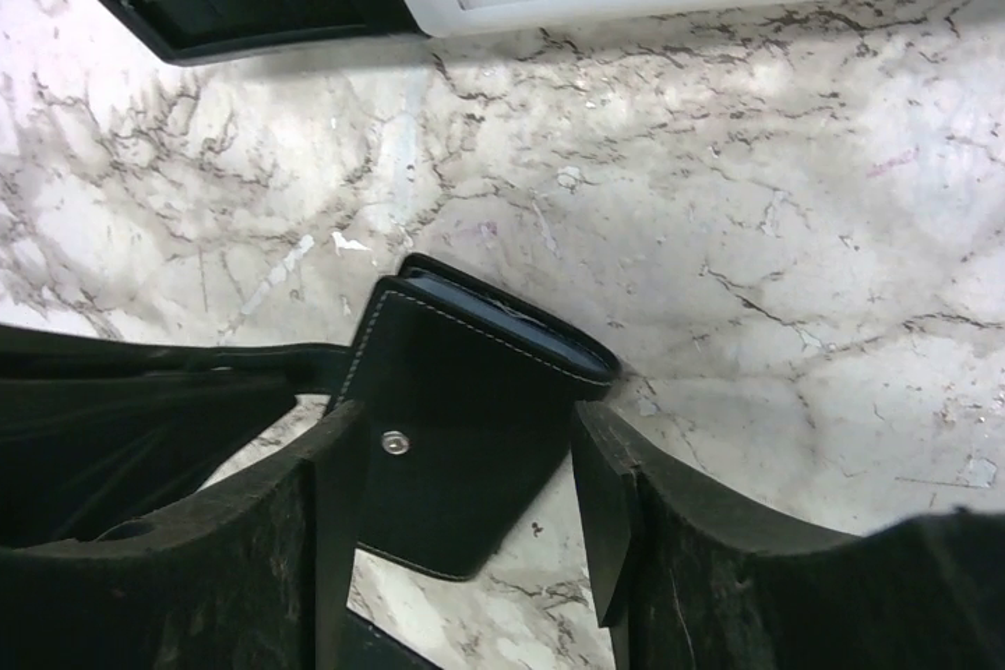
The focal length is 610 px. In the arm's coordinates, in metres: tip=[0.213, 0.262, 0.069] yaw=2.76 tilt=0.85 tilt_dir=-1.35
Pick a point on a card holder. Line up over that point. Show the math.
Card holder: pixel (472, 369)
Spot straight below the gripper: (540, 380)
Error right in the image ≈ -0.017 m
Error up in the image ≈ 0.003 m
Image right, in the arm's axes = (cos(yaw), sin(yaw)) = (cos(2.76), sin(2.76)) = (-0.928, 0.372)
Image up, in the arm's axes = (-sin(yaw), cos(yaw)) = (-0.372, -0.928)
Move = error right × image right + error up × image up = -0.017 × (-0.928, 0.372) + 0.003 × (-0.372, -0.928) = (0.015, -0.009) m
Goal = tip + move = (0.213, 0.262) + (0.015, -0.009) = (0.228, 0.253) m
Distance to move = √(0.015² + (-0.009)²) = 0.017 m
Lined up to begin with (within 0.02 m)? 0.017 < 0.02, so yes
